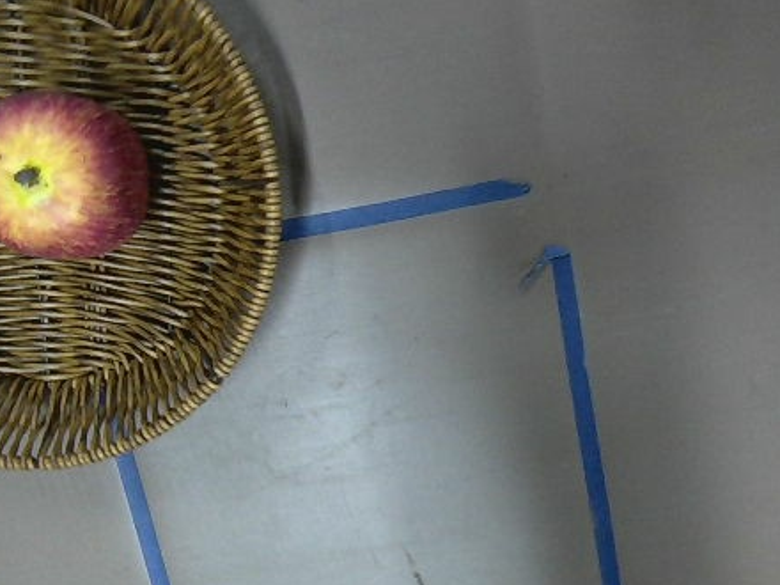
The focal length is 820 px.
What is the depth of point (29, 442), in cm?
38.6
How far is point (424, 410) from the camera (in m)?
0.414
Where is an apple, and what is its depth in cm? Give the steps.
Location: (62, 176)
Edges: (60, 91), (60, 257)
Size in the image = 257 − 91 = 166 px
Real size ≈ 6.6 cm
Distance = focal length × real size ÷ size in the image = 820 × 6.6 ÷ 166 = 32.6 cm
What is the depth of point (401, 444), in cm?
41.8
